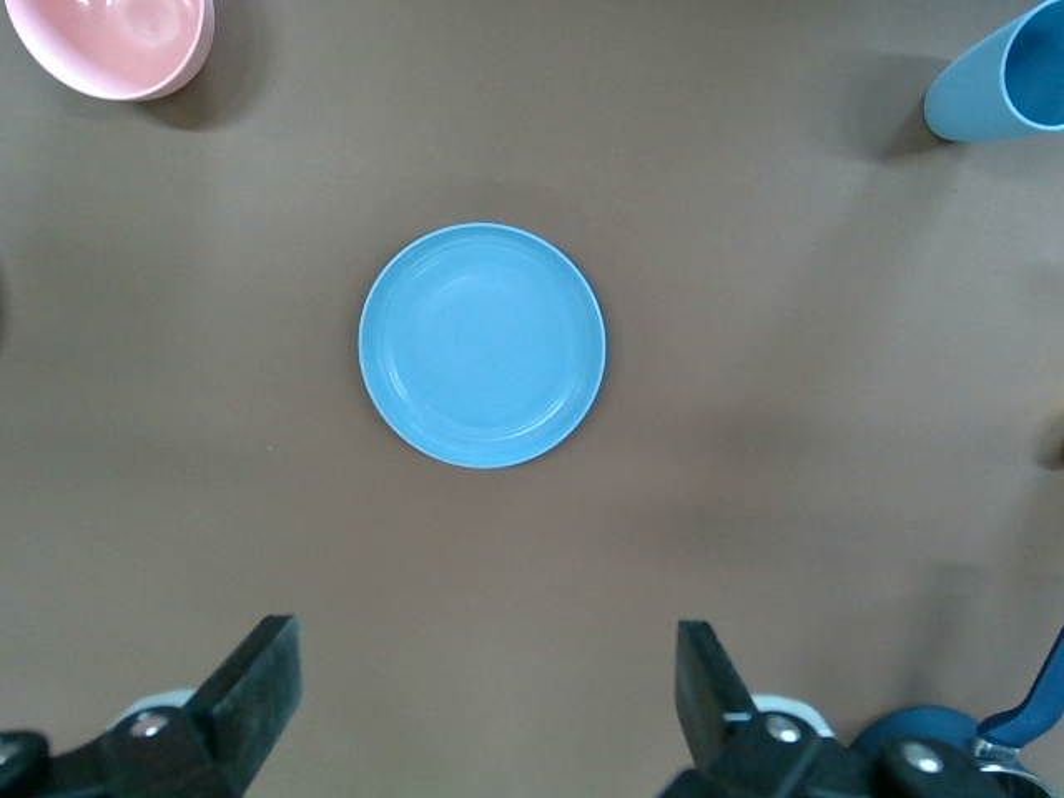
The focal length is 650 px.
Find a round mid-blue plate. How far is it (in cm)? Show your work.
Position in the image: (482, 331)
Opposite edges: (359, 345), (604, 345)
Size in the image = 604 - 359 = 245 px
Actual size ≈ 20.0 cm
Distance from the camera = focal length × actual size / size in the image = 650 × 20.0 / 245 = 53.1 cm
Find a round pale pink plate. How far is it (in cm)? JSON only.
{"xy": [108, 49], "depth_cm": 48.3}
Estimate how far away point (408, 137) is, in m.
0.506
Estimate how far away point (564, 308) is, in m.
0.527
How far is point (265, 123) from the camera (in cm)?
50.4
